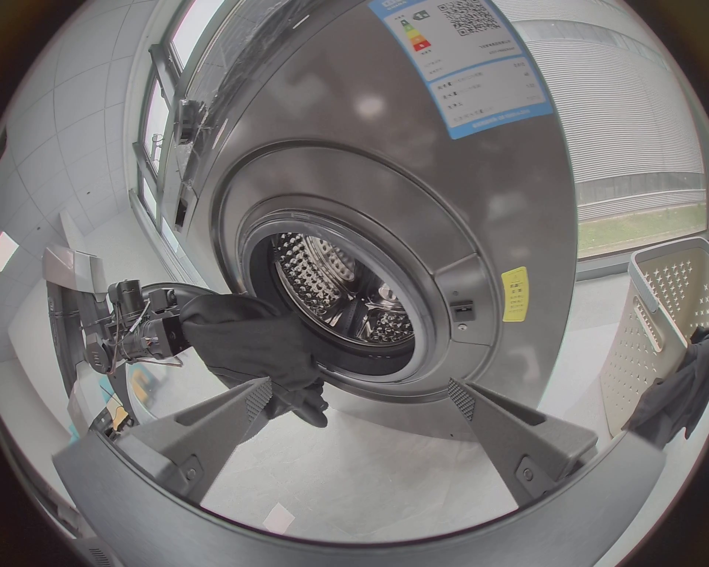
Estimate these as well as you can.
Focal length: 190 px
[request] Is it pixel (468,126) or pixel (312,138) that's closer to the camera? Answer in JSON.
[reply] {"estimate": "pixel (468,126)"}
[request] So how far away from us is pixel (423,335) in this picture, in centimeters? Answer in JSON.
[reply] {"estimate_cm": 20.2}
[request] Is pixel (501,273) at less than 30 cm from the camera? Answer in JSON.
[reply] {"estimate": true}
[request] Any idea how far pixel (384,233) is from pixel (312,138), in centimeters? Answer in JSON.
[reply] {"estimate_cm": 9.4}
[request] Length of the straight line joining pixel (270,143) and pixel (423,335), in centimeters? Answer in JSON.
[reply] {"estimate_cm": 24.2}
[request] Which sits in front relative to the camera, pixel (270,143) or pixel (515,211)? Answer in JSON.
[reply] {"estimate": "pixel (515,211)"}
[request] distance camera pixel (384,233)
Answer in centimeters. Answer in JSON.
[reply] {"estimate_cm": 15.8}
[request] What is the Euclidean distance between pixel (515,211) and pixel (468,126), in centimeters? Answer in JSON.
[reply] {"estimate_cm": 5.9}
